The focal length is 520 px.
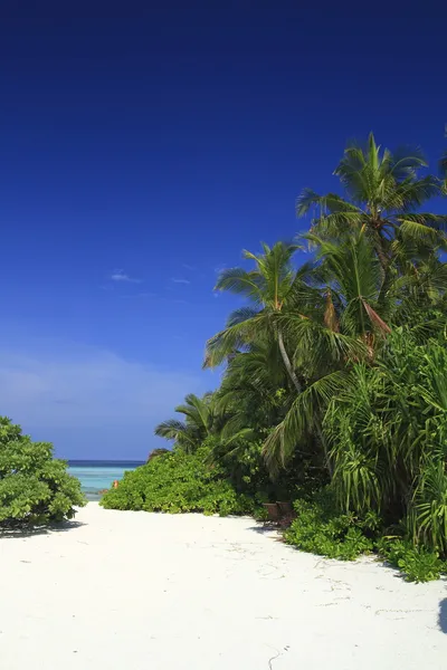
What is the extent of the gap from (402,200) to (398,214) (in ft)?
1.67

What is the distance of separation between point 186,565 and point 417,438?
11.8ft

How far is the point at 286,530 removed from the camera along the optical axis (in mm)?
8992

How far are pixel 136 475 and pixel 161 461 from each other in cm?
103

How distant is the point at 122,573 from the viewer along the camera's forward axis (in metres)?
6.59

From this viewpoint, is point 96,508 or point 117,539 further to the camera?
point 96,508

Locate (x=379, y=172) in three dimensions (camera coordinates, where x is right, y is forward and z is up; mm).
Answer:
(4517, 14945, 4711)

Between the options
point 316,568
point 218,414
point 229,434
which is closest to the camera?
point 316,568

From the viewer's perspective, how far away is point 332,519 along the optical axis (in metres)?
7.88

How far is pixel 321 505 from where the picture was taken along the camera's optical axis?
8680mm

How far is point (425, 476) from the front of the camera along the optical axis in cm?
624

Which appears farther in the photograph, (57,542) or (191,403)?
(191,403)

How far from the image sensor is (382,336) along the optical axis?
9.09 metres

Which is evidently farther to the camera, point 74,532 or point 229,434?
point 229,434

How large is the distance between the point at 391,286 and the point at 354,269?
2.72 meters

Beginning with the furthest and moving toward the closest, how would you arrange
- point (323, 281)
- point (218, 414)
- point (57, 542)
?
point (218, 414) > point (323, 281) > point (57, 542)

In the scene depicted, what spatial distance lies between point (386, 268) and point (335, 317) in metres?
3.84

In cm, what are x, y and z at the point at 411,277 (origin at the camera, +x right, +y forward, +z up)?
(480, 1316, 147)

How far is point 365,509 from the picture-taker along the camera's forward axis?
306 inches

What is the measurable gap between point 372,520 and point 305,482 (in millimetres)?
4644

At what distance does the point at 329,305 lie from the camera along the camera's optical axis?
992cm

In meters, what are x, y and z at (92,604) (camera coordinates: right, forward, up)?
(-1.32, 5.18, -2.71)

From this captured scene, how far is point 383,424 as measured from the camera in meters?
7.34
